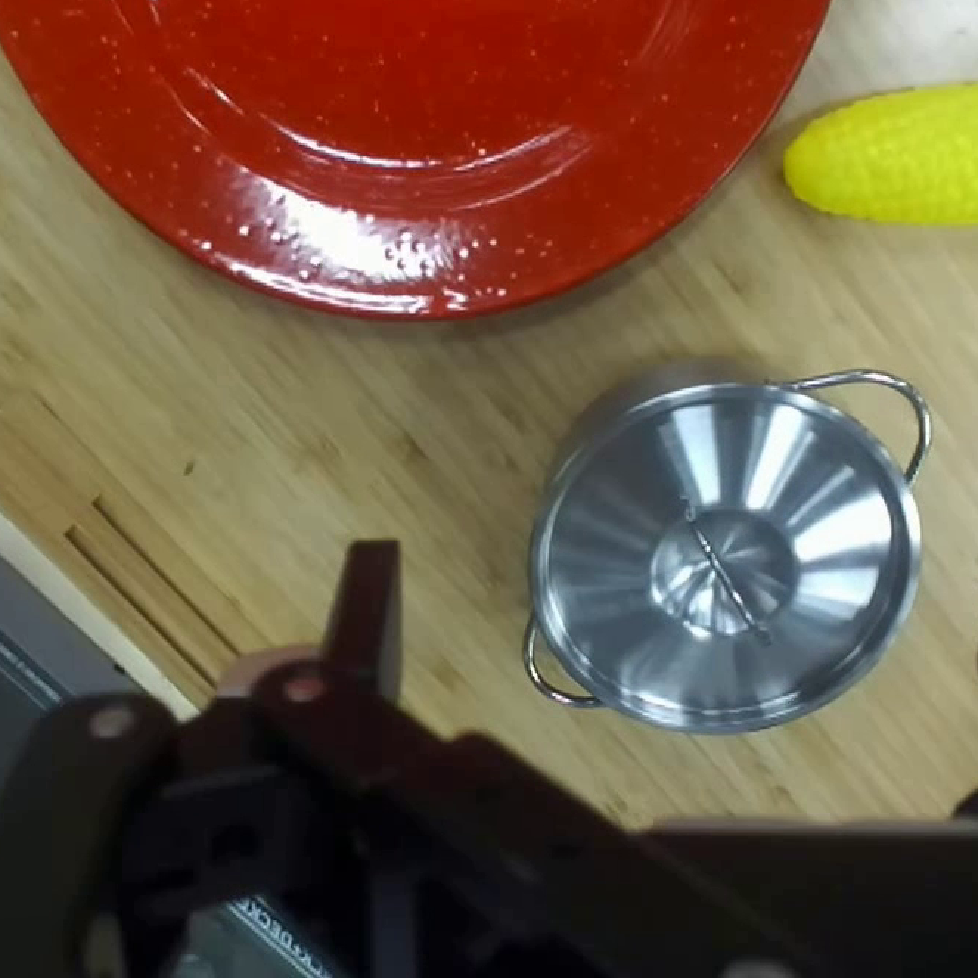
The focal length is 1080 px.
> The lid is fixed in place; which horizontal direction should the red plate seen at [412, 86] be shifted to reach it?
right
> Take the lid as the reference point: in the frame, is the red plate seen at [412, 86] up or down from it?
up
> In the robot's view, is the lid narrower than 3 inches?
no
